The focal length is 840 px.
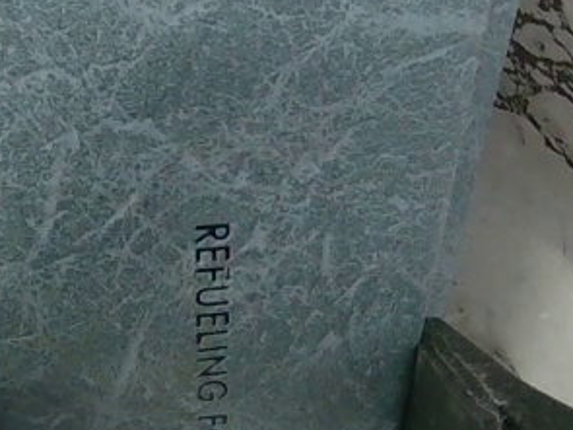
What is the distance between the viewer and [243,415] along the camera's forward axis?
123mm

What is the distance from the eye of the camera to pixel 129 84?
3.63 inches

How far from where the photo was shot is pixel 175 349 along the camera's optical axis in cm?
11.3

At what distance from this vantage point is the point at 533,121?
0.552 ft

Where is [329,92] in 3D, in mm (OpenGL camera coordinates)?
(5, 14, -99)

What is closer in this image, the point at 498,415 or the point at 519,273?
the point at 498,415

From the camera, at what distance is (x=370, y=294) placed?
0.385ft

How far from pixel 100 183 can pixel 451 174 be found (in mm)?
45

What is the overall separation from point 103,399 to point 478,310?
96mm

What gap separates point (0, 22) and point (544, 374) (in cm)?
13.4

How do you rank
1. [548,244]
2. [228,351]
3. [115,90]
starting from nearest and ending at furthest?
[115,90] < [228,351] < [548,244]

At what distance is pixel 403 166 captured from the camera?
107 millimetres

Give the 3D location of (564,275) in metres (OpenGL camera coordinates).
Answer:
(0.055, -0.012, -0.169)

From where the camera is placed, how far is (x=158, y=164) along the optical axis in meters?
0.098

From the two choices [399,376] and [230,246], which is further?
[399,376]

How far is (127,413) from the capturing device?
117 mm

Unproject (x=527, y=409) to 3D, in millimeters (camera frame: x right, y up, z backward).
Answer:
(28, -23, -100)

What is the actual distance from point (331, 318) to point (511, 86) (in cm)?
7.6

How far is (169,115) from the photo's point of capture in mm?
95

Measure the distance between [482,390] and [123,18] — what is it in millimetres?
62

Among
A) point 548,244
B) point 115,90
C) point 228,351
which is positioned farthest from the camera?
point 548,244

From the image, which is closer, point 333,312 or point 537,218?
point 333,312
